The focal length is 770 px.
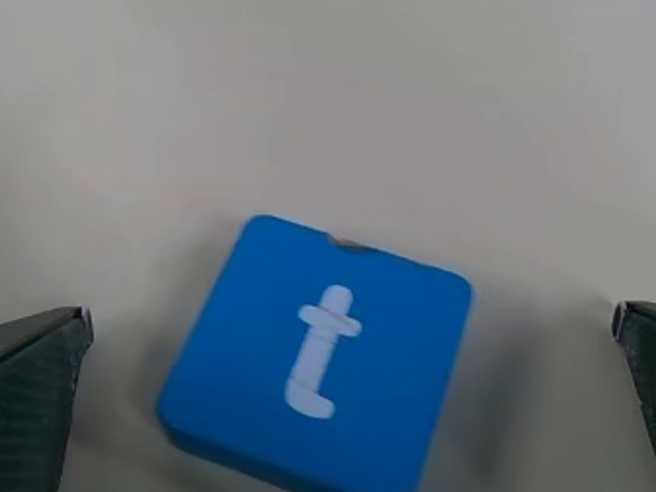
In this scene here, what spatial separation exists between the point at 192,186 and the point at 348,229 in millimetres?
25

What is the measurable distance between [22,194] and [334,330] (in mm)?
54

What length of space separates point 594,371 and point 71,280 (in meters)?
0.074

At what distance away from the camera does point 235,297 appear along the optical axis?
9.6 cm

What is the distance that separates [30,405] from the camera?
0.259 feet

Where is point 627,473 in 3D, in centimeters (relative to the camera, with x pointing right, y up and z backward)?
(3.8, -2.9, -9.6)

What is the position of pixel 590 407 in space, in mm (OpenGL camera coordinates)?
(35, -21, -101)

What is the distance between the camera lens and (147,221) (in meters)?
0.115

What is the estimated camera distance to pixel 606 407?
3.97 inches

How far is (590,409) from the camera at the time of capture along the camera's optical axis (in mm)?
101

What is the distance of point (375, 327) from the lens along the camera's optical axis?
94 millimetres

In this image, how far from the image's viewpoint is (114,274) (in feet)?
0.362

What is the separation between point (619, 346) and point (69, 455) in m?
0.074

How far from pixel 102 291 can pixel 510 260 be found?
0.193 ft

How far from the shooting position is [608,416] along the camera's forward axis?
0.100 metres

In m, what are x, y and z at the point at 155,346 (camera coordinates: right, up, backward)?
(-0.024, -0.014, -0.105)

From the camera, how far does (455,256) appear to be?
0.113m
